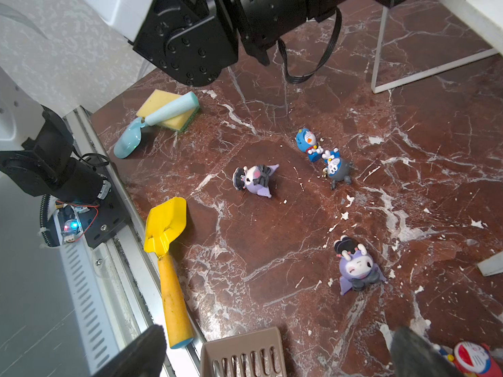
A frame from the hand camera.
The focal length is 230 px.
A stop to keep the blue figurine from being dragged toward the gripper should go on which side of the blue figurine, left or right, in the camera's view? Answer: left
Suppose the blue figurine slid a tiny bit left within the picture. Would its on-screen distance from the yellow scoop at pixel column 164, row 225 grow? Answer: no
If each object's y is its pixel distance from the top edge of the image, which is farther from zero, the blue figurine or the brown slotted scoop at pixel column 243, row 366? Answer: the brown slotted scoop
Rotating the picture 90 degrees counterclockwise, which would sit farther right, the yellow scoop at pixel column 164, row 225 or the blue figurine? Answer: the yellow scoop
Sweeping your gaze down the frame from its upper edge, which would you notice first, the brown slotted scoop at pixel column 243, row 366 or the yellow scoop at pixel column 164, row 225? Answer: the yellow scoop
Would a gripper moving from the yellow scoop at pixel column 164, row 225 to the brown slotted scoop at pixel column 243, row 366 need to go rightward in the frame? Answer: yes
